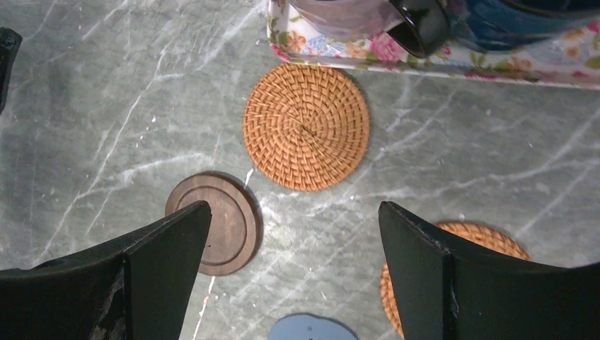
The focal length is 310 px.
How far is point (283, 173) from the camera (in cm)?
24.0
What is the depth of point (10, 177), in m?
0.319
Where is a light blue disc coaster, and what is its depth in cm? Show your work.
Location: (298, 326)
Edges: (272, 326), (344, 326)
Size in pixels = 344 - 272 = 72 px
Real size: about 6.3 cm
Depth = focal length * real size / size in pixels = 310 * 6.3 / 72 = 27.1 cm
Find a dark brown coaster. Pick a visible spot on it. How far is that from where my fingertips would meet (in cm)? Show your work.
Where the fingertips would meet: pixel (293, 207), depth: about 14.9 cm
Dark brown coaster: pixel (232, 244), depth: about 25.8 cm
Ahead = object depth - fingertip depth = 25.8 - 14.9 = 10.9 cm
Right of the fingertips: about -5.6 cm
Down from the fingertips: about 4.5 cm
Straight-line distance = sqrt(ahead^2 + right^2 + down^2) = sqrt(10.9^2 + (-5.6)^2 + 4.5^2) = 13.1 cm
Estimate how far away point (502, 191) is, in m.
0.211
